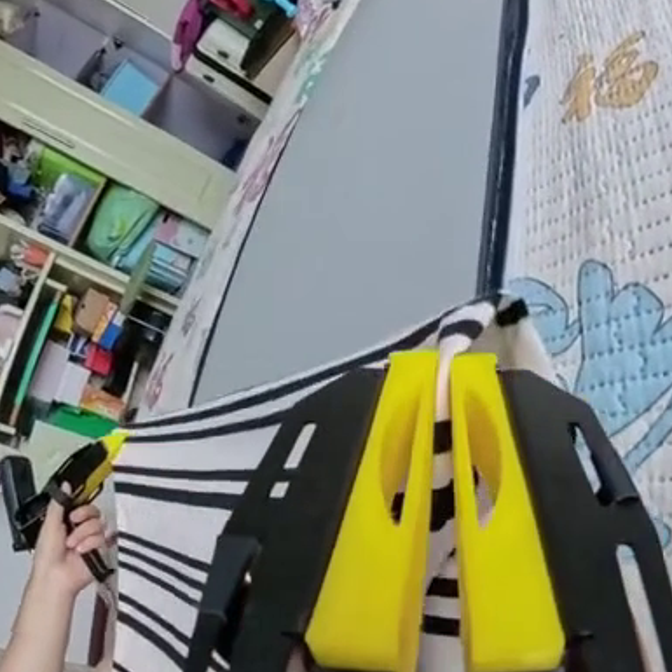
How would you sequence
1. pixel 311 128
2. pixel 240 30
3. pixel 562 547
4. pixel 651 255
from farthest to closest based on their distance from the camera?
pixel 240 30 > pixel 311 128 > pixel 651 255 > pixel 562 547

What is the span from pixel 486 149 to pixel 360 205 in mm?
145

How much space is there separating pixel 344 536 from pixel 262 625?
19mm

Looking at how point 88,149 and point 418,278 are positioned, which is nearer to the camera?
point 418,278

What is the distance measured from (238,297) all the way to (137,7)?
275.0 cm

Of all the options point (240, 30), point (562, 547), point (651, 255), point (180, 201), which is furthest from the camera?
point (180, 201)

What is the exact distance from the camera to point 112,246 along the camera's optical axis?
2.651 meters

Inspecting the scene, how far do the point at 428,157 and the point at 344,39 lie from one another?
0.702 meters

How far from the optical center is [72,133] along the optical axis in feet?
8.081

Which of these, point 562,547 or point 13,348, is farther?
point 13,348

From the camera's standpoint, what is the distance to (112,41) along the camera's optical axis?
2.669 meters

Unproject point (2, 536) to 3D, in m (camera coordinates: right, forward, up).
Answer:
(-1.929, 2.358, -1.066)

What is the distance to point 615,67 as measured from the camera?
0.854ft

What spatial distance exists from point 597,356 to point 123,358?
303.4cm

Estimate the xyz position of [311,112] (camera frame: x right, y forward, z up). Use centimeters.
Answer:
(-5.0, 78.5, 36.8)

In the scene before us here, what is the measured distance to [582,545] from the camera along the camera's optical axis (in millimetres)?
64

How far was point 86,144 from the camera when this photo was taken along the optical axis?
250.2cm

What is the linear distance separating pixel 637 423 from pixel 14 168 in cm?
309.8

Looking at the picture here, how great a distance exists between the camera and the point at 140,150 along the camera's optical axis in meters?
2.690

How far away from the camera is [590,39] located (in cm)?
29.0

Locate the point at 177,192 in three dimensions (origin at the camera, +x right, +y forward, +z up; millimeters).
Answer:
(-942, 2807, 827)

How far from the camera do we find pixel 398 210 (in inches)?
14.70

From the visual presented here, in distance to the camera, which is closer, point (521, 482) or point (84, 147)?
point (521, 482)
